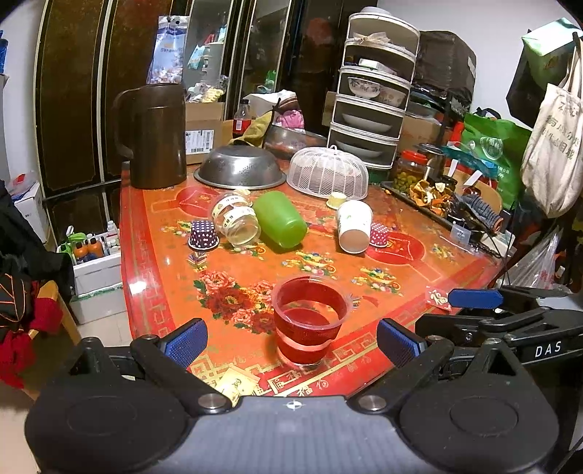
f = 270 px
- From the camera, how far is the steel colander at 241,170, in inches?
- Its depth is about 24.4 in.
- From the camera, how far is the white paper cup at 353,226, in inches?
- Its depth is about 16.6 in.
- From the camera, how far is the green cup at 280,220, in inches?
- Its depth is about 15.9 in.
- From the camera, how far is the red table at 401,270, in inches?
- Its depth is about 17.1 in.
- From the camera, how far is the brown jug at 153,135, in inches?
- Its depth is about 20.1 in.
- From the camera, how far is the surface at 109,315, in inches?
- Its depth is about 42.4 in.
